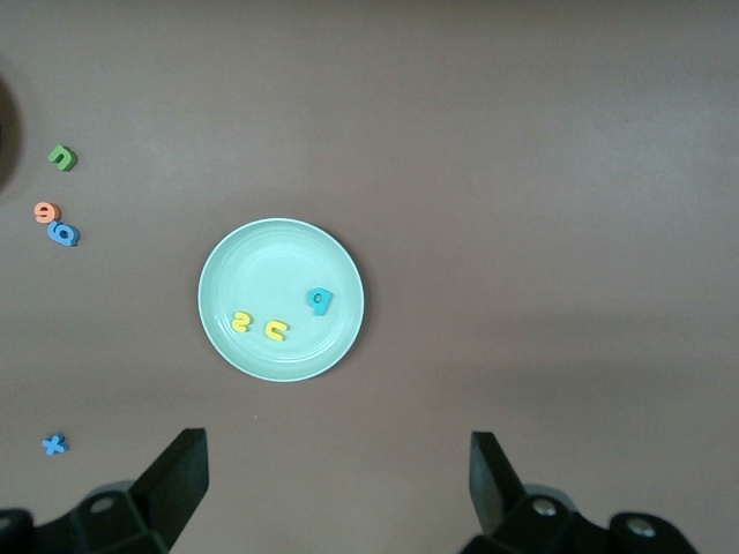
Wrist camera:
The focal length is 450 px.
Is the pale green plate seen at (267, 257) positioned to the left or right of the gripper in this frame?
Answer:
left
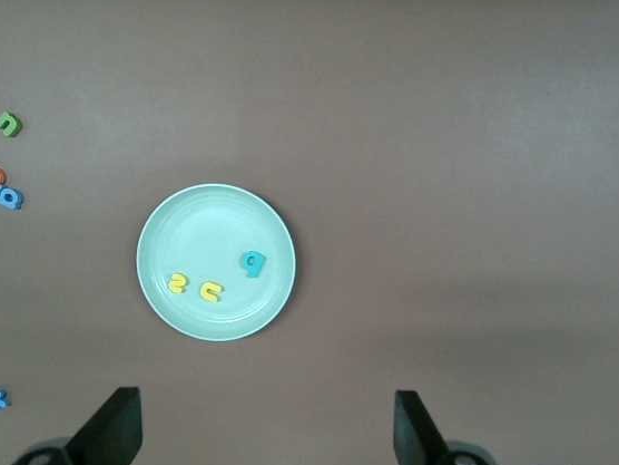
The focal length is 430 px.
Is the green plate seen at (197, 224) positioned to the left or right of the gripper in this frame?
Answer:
left
